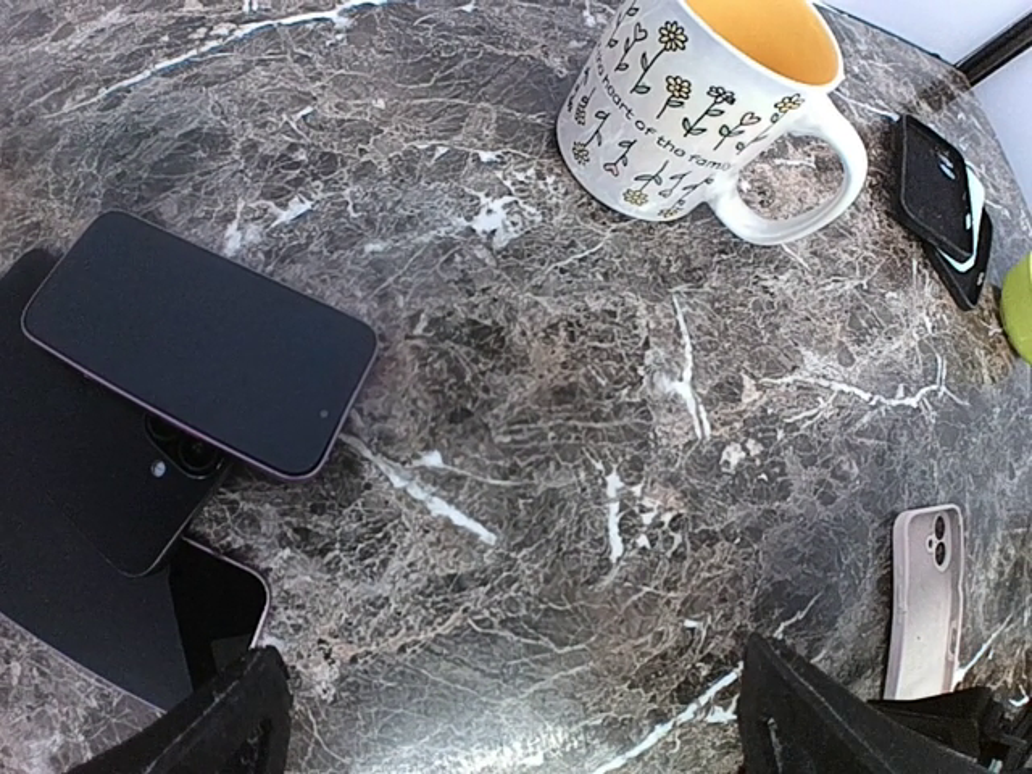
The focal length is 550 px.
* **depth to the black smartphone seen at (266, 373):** 0.194 m
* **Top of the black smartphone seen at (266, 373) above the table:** 0.021 m
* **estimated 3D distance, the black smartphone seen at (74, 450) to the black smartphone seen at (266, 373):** 0.087 m
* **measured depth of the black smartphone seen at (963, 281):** 0.329 m
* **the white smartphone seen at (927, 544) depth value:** 0.278 m
